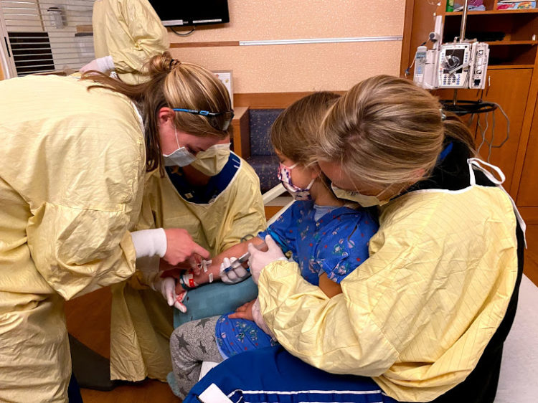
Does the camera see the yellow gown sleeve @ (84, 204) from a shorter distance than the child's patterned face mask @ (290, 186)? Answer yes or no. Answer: Yes
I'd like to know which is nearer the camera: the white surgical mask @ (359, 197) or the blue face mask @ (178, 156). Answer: The white surgical mask
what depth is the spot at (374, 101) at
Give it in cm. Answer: 105.5 centimeters
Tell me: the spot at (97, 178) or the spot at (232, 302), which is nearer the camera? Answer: The spot at (97, 178)
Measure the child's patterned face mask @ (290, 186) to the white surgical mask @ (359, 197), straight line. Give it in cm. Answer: 18.8 centimeters
